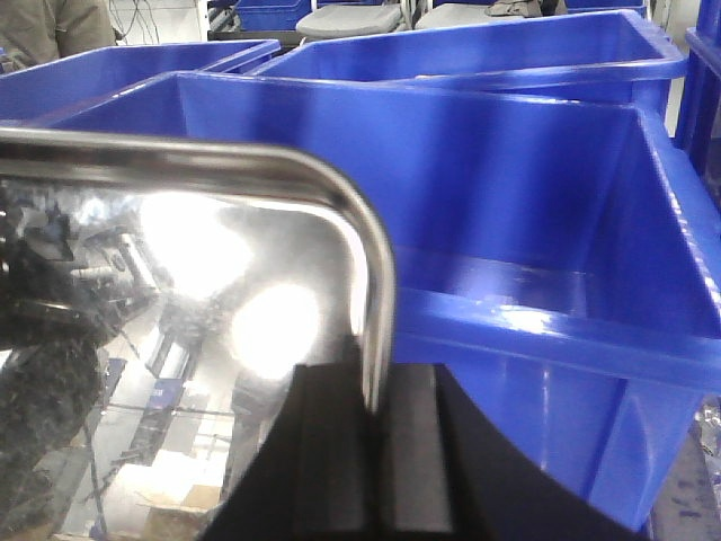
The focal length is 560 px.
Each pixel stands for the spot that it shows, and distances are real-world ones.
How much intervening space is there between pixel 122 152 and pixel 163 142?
0.049 ft

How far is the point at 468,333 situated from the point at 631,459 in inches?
3.92

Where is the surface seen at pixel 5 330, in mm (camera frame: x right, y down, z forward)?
(-109, 23, 171)

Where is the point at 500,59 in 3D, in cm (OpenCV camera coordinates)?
(20.1, -28.4, 81.4)

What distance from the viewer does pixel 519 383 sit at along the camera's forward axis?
0.244m

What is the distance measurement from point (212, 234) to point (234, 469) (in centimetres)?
7.4

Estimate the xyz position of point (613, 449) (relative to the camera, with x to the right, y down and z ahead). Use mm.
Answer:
(111, 87, 249)

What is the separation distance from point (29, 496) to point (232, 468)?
0.237 feet

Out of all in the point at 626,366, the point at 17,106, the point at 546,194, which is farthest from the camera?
the point at 17,106

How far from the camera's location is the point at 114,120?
0.535m

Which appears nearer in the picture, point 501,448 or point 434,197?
point 501,448

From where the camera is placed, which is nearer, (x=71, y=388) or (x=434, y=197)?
(x=71, y=388)

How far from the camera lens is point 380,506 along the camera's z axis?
0.261ft

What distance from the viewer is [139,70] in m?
0.860

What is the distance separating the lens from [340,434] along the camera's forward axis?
0.088 m

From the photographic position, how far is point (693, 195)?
313mm

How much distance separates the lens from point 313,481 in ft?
0.253

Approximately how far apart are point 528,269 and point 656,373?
1.131 ft

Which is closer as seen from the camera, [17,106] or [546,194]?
[546,194]

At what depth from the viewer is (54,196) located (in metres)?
0.167

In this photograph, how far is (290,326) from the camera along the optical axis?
0.151m

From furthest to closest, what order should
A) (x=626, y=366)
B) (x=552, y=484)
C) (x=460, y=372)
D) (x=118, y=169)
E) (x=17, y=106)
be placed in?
(x=17, y=106), (x=460, y=372), (x=626, y=366), (x=118, y=169), (x=552, y=484)

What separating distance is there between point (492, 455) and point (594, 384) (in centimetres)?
17.3
